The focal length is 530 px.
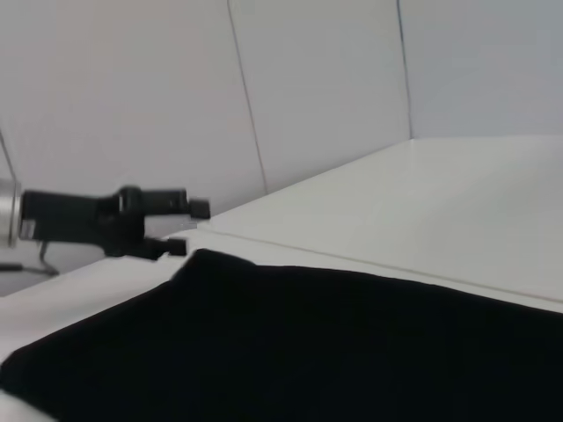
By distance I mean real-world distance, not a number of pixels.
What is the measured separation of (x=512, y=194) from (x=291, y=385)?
1.494 feet

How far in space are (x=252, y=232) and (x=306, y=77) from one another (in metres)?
0.387

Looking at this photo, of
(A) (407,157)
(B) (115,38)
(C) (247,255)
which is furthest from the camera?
(A) (407,157)

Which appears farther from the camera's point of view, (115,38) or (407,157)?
(407,157)

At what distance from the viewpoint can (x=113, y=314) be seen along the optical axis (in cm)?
52.4

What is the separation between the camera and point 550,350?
0.355 meters

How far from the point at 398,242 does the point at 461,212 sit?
0.115 metres

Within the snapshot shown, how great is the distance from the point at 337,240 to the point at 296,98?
0.426 metres

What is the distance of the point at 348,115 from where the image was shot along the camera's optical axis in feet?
3.523

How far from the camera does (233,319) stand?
479 mm

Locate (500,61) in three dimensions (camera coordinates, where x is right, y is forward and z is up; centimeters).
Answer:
(38.7, 97.1, 27.3)

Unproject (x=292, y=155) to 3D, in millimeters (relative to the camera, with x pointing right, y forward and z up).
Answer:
(11, 1005, 108)

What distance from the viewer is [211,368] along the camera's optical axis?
1.336 ft

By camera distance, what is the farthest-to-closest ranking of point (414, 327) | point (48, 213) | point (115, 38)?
point (115, 38), point (48, 213), point (414, 327)

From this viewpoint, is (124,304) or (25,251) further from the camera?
(25,251)

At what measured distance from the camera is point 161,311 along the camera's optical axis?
520mm

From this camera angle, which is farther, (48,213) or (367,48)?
(367,48)

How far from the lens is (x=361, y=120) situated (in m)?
1.097

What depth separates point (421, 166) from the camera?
941mm

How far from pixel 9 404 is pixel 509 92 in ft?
3.007

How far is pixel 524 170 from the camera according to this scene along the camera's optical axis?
0.787m

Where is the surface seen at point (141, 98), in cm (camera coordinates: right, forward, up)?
(-22.2, 81.9, 17.4)

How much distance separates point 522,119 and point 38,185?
820 mm
